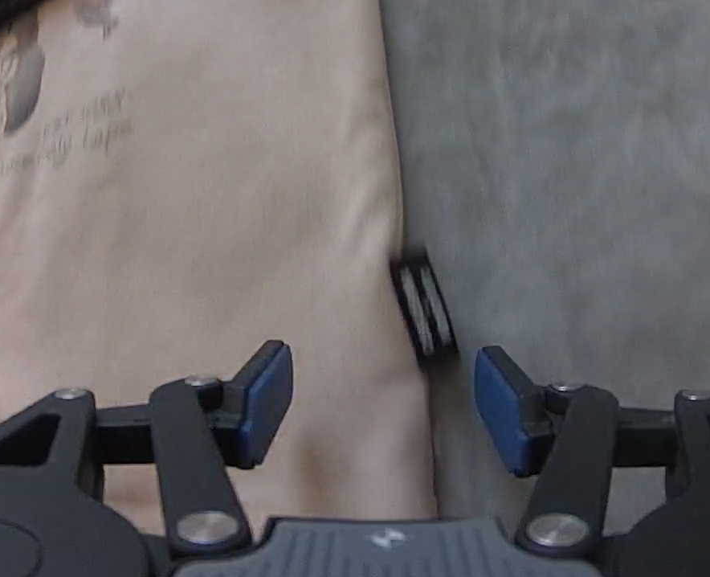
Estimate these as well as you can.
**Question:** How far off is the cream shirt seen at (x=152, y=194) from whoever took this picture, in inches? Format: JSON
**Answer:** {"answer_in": 8.7}

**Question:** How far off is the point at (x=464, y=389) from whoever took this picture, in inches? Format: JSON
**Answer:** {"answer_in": 6.8}

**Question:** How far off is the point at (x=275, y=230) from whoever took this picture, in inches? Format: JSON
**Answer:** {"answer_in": 7.9}

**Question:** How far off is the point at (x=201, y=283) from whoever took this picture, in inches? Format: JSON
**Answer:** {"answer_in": 8.1}

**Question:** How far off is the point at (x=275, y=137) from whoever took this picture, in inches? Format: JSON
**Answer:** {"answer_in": 8.3}

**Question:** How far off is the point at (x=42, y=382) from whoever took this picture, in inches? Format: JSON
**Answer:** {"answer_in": 8.5}

